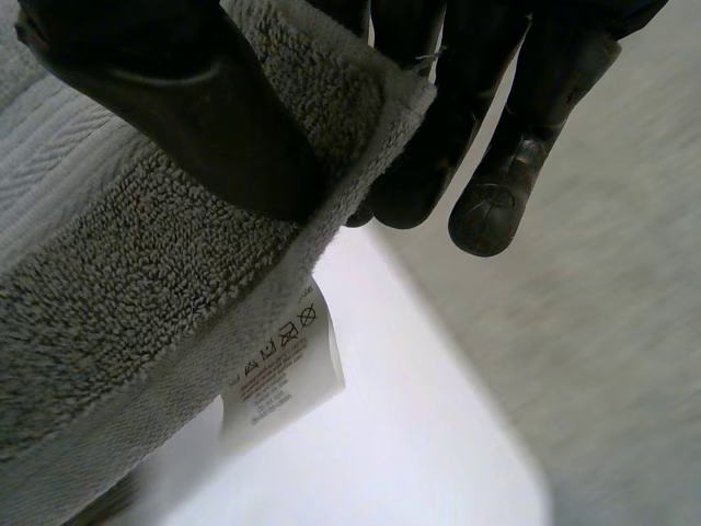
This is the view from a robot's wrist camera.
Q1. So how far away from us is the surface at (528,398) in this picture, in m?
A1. 0.600 m

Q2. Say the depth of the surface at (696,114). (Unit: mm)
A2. 460 mm

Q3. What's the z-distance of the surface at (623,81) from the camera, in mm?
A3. 483 mm

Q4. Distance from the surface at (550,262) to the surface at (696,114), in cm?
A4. 21.7 cm

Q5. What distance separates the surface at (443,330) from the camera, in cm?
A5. 63.8 cm

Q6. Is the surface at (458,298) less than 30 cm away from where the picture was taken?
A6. no

